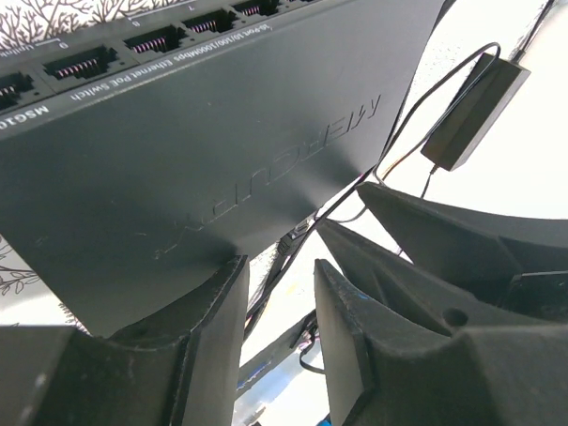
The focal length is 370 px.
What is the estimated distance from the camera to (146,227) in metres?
0.097

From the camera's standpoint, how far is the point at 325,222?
0.192 metres

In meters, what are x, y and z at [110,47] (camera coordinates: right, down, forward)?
(-0.036, -0.034, 0.076)

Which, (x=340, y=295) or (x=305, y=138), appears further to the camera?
(x=305, y=138)

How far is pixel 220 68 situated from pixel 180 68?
11 millimetres

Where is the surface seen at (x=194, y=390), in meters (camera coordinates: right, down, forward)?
(-0.015, 0.030, 0.061)

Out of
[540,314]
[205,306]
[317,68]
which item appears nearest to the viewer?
[205,306]

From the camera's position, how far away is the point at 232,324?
3.97 inches

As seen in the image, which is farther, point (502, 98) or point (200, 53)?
point (502, 98)

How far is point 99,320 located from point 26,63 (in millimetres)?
72

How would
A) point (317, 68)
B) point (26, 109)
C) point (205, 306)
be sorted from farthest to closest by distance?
point (317, 68)
point (205, 306)
point (26, 109)

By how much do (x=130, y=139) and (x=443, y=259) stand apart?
179mm

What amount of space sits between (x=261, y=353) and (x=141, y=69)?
1.299ft

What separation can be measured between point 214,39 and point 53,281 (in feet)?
0.219

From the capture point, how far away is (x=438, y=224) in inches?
7.43

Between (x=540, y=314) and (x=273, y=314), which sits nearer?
(x=540, y=314)

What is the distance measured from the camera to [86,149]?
0.070 meters

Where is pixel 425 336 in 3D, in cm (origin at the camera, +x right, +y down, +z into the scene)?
(2.7, 2.3, 6.9)

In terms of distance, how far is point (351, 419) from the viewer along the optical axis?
68mm

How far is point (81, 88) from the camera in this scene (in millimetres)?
67

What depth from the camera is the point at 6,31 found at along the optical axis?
0.228 ft

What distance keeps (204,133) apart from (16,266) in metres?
0.068

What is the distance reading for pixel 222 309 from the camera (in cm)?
8.9
